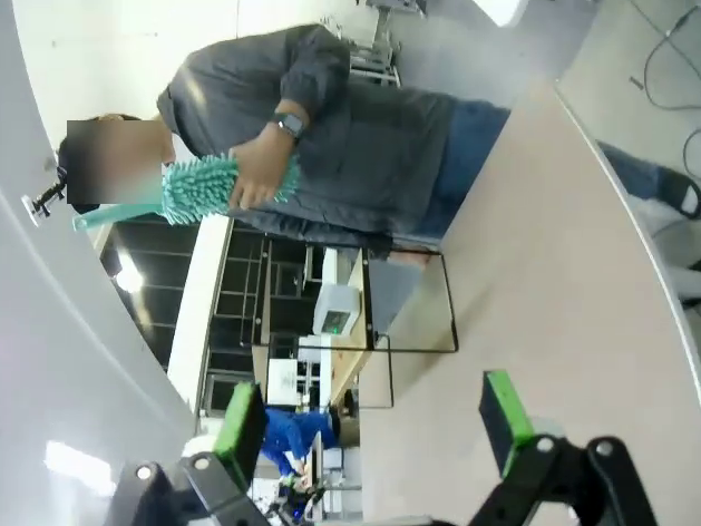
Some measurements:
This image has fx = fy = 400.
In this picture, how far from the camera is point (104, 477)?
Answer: 100.3 in
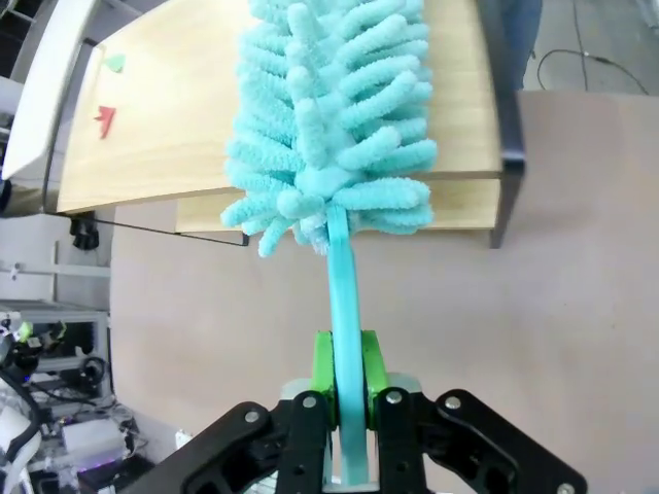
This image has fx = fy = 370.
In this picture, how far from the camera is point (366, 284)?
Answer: 20.9 in
